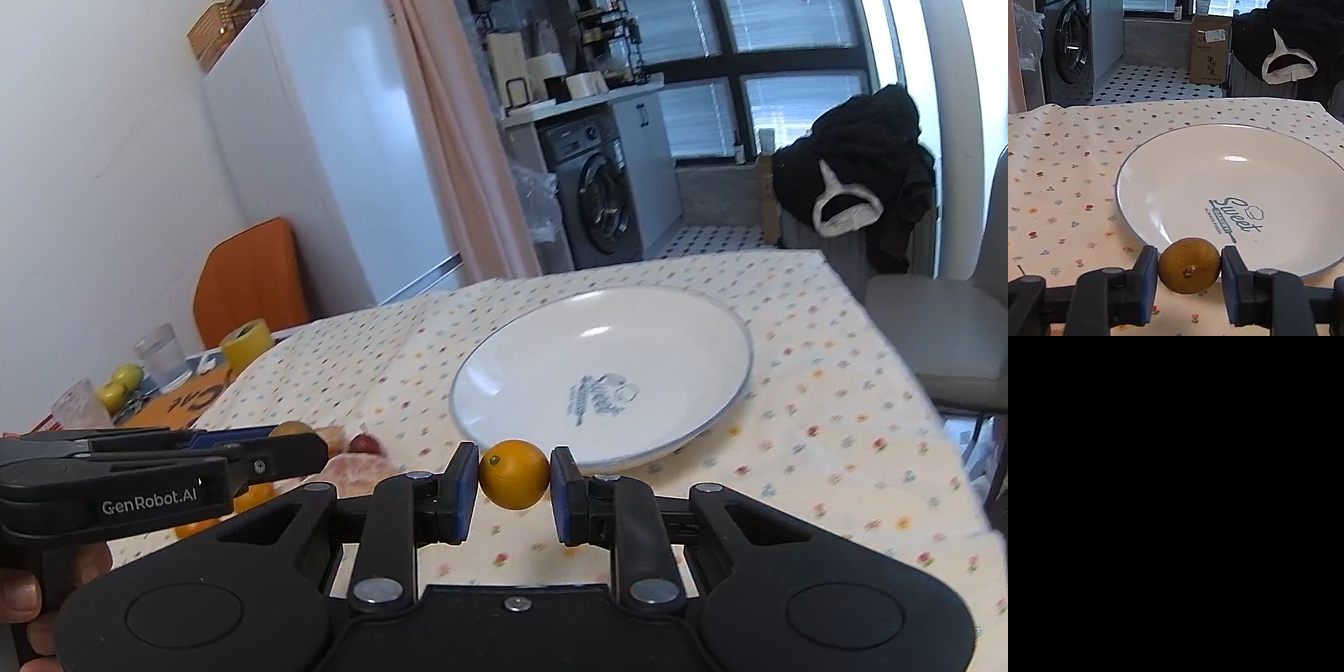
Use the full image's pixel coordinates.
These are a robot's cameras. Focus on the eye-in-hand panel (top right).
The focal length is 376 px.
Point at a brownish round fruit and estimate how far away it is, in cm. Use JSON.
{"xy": [1189, 265], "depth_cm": 13.5}
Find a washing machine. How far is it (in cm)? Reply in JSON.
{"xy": [1067, 42], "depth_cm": 169.8}
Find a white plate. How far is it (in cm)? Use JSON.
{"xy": [1321, 177], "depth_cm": 34.0}
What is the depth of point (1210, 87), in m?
2.482
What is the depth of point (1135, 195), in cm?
30.2
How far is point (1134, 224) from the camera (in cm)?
26.4
